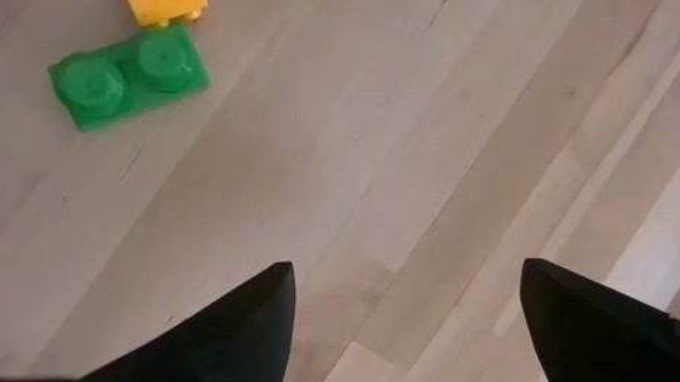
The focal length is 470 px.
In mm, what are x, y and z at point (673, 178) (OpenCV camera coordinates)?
(248, -10, 339)

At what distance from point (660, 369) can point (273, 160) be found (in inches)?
8.55

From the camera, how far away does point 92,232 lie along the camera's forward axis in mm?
239

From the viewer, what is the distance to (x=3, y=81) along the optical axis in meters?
0.223

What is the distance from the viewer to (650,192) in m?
0.334

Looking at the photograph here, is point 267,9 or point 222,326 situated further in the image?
point 267,9

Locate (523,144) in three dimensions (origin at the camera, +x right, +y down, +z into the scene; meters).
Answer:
(0.119, -0.030, 0.301)

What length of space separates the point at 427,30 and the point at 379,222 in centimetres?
11.6

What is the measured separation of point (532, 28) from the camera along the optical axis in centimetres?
29.5

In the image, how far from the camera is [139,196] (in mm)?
243

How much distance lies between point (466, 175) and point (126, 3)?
0.209 metres

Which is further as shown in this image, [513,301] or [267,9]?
[513,301]

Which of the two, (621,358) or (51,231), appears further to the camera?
(51,231)

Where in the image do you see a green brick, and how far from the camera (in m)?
[130,78], 0.211 m

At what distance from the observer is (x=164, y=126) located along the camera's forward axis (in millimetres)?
243

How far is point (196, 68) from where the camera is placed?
8.83 inches

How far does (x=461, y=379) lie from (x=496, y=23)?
9.06 inches

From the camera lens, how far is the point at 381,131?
27.4cm
